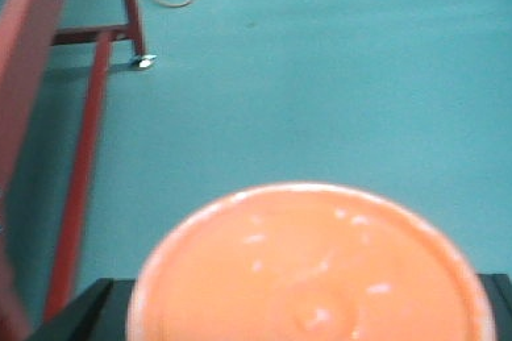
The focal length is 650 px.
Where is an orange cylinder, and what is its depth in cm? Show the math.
Location: (313, 333)
Edges: (127, 330), (495, 330)
Span in pixels = 495 - 127 = 368 px
Actual span: about 5.0 cm
Distance = focal length * actual span / span in pixels = 650 * 5.0 / 368 = 8.8 cm
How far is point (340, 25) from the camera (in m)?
2.26
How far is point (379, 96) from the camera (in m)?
1.94
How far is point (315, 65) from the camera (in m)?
2.07
